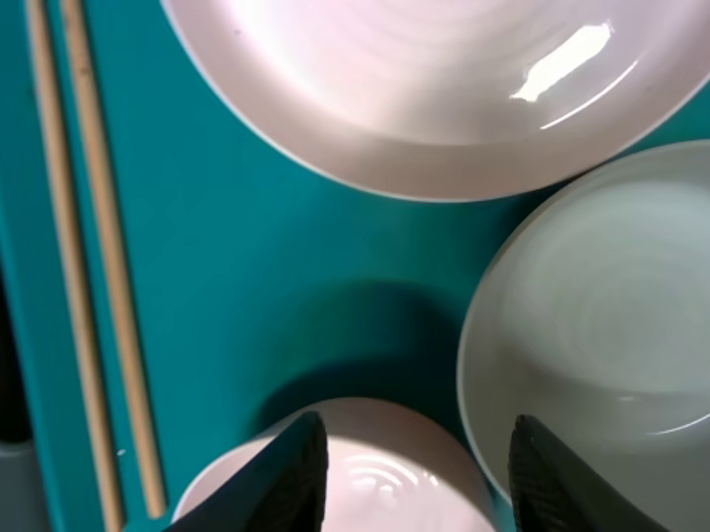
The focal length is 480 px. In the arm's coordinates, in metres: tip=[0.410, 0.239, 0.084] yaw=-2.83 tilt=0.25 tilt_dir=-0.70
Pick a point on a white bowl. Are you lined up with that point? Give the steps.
White bowl: at (678, 327)
Spot straight below the gripper: (447, 308)
Error right in the picture ≈ 0.079 m
Error up in the picture ≈ -0.001 m
Picture right, in the arm's axes = (cos(yaw), sin(yaw)) = (cos(-2.83), sin(-2.83)) = (-0.952, -0.307)
Picture up, in the arm's axes = (-sin(yaw), cos(yaw)) = (0.307, -0.952)
Move = error right * picture right + error up * picture up = 0.079 * (-0.952, -0.307) + (-0.001) * (0.307, -0.952) = (-0.076, -0.023) m
Target = tip + move = (0.410, 0.239) + (-0.076, -0.023) = (0.334, 0.216) m
Length of the move = sqrt((-0.076)^2 + (-0.023)^2) = 0.079 m
Lined up (within 0.02 m)? 0.079 >= 0.02, so no
